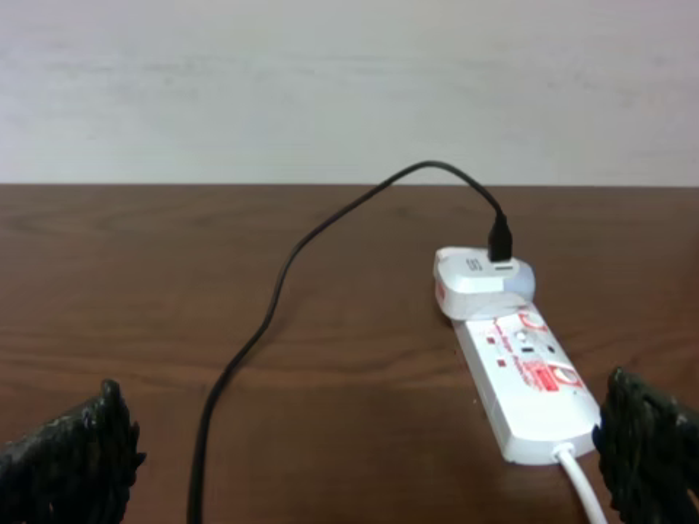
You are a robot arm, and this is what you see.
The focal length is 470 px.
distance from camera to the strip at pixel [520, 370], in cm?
30.0 cm
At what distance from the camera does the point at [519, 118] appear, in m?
0.587 m
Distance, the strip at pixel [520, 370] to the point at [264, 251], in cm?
27.2 cm
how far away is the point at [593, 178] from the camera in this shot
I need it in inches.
25.0 in
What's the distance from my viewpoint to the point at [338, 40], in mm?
529 mm
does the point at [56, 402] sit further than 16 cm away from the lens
yes
